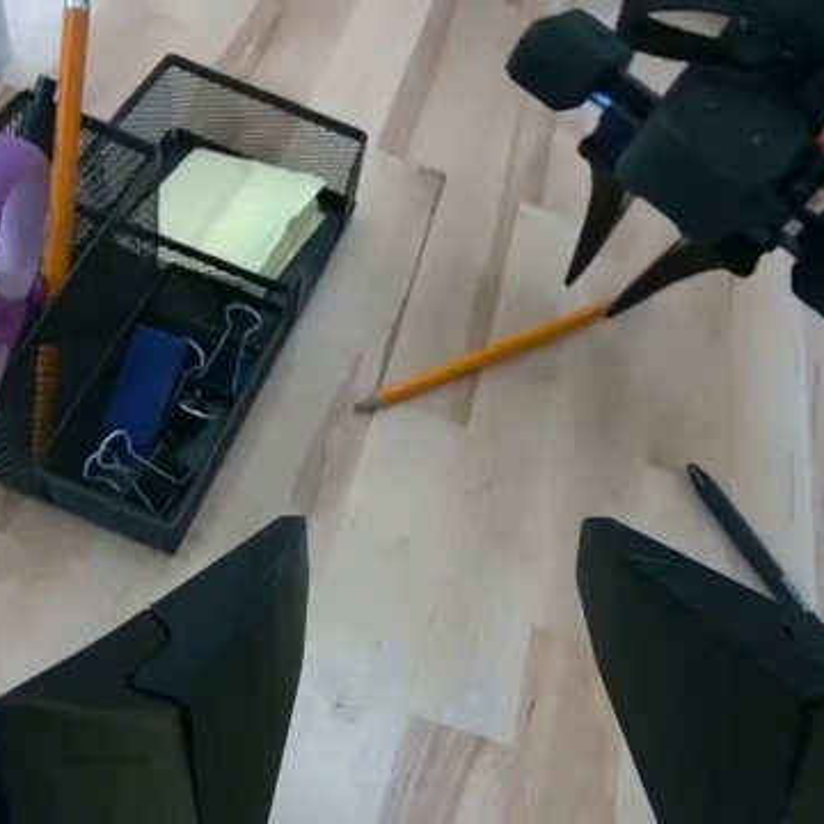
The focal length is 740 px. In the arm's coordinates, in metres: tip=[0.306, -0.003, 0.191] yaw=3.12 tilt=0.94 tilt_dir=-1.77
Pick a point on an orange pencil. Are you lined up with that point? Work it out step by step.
Orange pencil: at (493, 353)
Spot straight below the gripper: (287, 751)
Offset right in the image ≈ 0.084 m
Offset up in the image ≈ 0.178 m
Image right, in the arm's axes = (cos(yaw), sin(yaw)) = (cos(3.12), sin(3.12)) = (-1.000, 0.022)
Image up, in the arm's axes = (-sin(yaw), cos(yaw)) = (-0.022, -1.000)
Move = offset right × image right + offset up × image up = 0.084 × (-1.000, 0.022) + 0.178 × (-0.022, -1.000) = (-0.088, -0.176) m
New position = tip + move = (0.306, -0.003) + (-0.088, -0.176) = (0.218, -0.179) m
Length of the move = √((-0.088)² + (-0.176)²) = 0.197 m
Lined up (within 0.02 m)? 0.197 ≥ 0.02, so no
